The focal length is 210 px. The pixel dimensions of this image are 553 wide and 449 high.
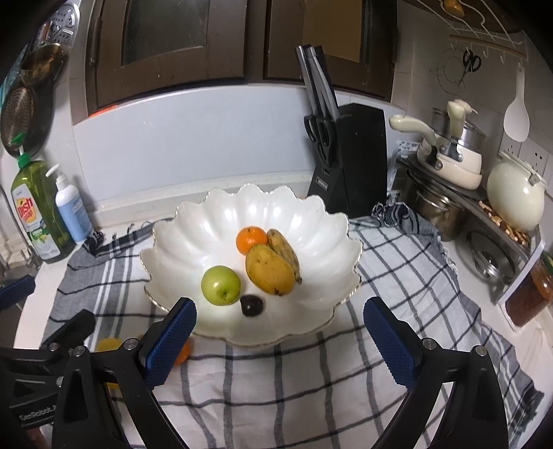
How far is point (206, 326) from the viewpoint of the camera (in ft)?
0.685

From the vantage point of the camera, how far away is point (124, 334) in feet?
0.673

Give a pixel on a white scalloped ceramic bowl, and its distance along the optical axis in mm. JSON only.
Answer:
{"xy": [214, 214], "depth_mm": 352}

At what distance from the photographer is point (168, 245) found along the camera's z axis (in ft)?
0.921

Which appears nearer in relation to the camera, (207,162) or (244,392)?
(244,392)

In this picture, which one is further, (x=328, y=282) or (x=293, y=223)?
(x=293, y=223)

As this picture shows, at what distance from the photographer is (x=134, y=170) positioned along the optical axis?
34.4 cm

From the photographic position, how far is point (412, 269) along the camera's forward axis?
0.322 m

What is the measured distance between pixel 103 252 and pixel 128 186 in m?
0.150

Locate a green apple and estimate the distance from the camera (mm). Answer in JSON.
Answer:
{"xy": [220, 285], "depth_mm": 238}

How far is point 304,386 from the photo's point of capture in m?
0.185

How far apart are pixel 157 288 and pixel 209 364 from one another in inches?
4.04

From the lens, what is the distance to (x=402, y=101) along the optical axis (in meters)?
0.417

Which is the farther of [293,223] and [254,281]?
[293,223]

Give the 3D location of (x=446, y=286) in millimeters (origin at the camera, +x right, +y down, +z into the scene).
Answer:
(282, 82, 273)

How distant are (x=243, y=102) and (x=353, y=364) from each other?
1.453 feet

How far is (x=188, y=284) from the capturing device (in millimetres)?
269

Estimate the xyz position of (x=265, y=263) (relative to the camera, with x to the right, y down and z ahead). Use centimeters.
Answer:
(-1.7, 3.2, 26.1)

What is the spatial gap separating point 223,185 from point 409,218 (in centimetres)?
39.5
